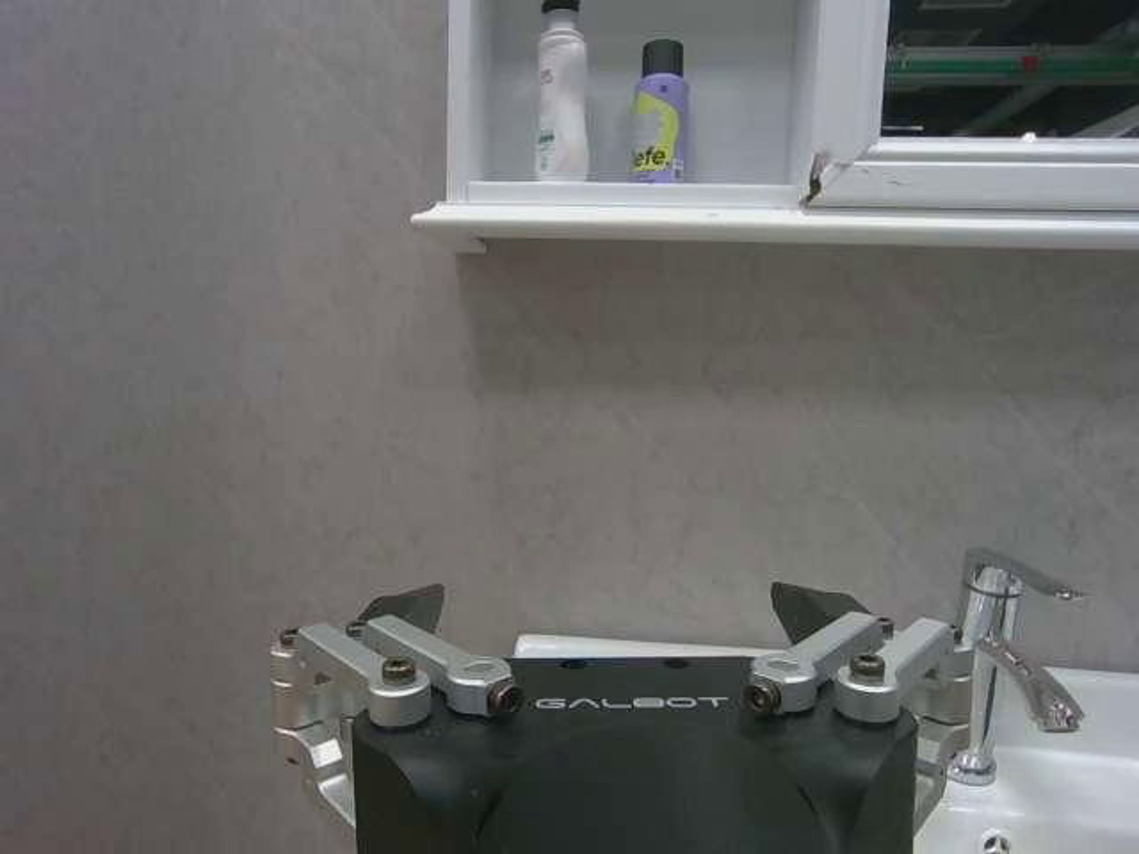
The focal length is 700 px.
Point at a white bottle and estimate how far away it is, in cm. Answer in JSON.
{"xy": [563, 63], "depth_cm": 54.4}
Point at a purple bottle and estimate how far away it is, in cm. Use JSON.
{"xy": [662, 89], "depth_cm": 54.6}
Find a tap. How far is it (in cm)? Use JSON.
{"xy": [993, 579], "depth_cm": 52.7}
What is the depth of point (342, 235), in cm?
64.7
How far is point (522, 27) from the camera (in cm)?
62.5
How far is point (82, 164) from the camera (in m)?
0.661
